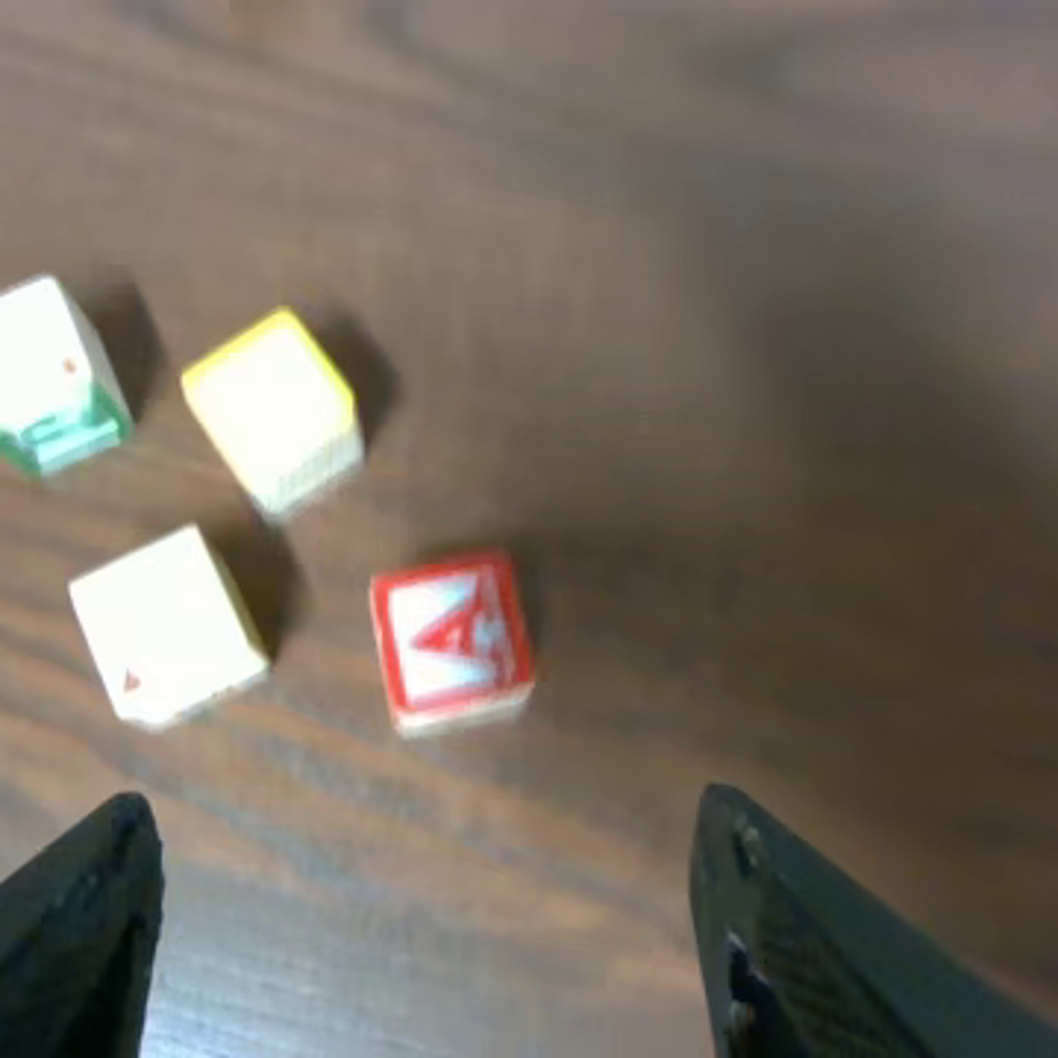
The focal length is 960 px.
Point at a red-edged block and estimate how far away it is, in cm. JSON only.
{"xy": [448, 612], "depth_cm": 19.8}
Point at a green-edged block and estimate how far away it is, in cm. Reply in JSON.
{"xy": [80, 430], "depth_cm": 23.4}
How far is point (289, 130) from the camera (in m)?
0.272
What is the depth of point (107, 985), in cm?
8.2
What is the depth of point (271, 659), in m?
0.227
